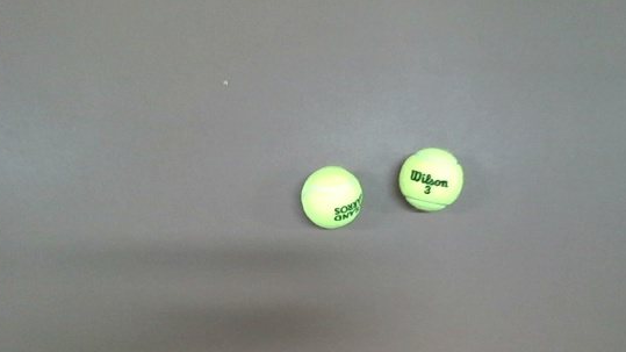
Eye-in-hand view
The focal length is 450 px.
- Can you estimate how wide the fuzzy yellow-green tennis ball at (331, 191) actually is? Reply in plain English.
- I'd say 6.5 cm.
